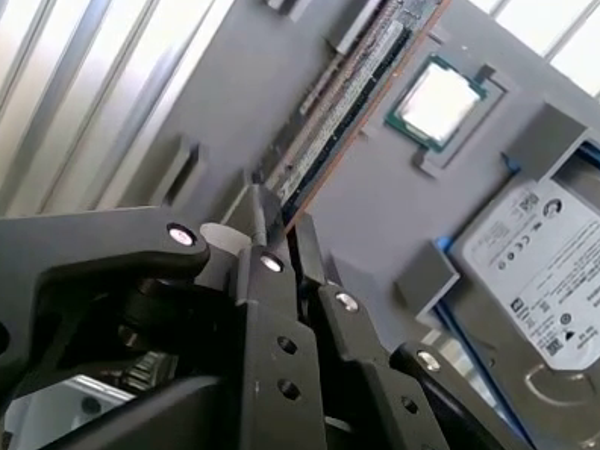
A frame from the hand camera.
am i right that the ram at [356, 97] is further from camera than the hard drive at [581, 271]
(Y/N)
N.
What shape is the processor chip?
Roughly square
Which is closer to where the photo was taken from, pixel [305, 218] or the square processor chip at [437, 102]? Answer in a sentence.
It's pixel [305, 218].
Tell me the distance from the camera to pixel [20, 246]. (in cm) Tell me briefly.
Approximately 8 cm.
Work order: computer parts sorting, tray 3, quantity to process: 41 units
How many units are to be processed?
The work order lists 41 units to be processed.
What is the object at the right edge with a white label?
A hard drive
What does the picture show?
A black robotic gripper reaches toward thin circuit boards in a grey tray that also holds a processor chip and a hard drive.
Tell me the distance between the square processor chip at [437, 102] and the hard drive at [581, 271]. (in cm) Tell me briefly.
Straight line: 10 cm.
